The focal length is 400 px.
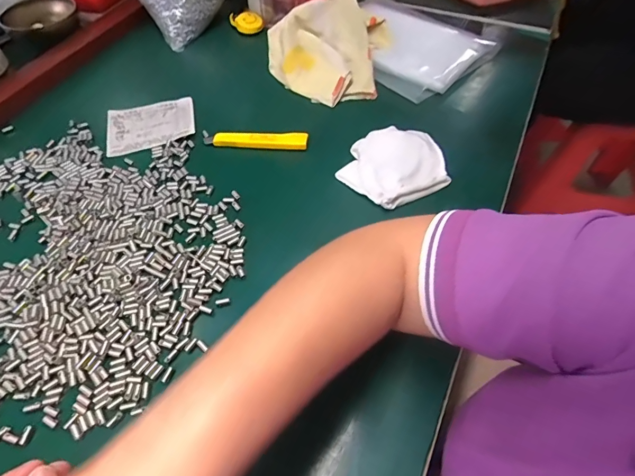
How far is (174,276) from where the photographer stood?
37.2 cm

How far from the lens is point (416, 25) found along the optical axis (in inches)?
24.81

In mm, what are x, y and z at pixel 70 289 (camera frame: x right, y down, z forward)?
(-229, 47, 366)

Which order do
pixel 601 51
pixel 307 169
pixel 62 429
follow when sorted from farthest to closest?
pixel 601 51 > pixel 307 169 > pixel 62 429

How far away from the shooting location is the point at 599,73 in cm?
111.1

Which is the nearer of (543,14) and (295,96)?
(295,96)

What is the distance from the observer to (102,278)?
37.4cm

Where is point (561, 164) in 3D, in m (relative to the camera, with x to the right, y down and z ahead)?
(0.738, -0.223, 1.200)

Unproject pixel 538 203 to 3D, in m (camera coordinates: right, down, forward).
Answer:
(0.707, -0.109, 1.266)

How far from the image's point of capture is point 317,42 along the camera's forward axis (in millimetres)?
552

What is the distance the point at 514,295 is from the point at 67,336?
0.350 metres

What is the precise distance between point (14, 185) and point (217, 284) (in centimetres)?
28.2

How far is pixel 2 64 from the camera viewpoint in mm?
541

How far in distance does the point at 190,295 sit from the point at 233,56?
450 millimetres

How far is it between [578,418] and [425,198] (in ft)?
0.855

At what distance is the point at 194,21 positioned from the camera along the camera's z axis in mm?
623

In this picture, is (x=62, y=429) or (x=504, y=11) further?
(x=504, y=11)

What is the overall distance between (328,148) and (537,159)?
40.21 inches

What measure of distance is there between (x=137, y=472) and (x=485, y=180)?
0.591 metres

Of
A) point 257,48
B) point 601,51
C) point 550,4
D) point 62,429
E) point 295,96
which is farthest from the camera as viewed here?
point 601,51

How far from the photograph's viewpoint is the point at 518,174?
4.162 ft

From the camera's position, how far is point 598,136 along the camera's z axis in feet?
3.581

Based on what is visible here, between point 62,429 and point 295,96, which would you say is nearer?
point 62,429
